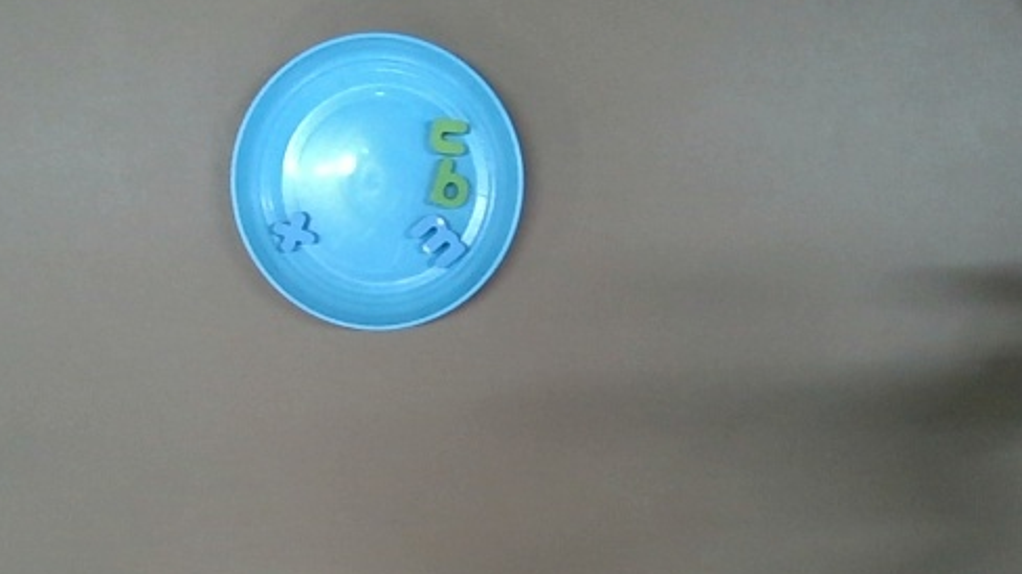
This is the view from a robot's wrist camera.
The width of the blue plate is 7.8 inches.
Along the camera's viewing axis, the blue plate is 22.5 inches out.
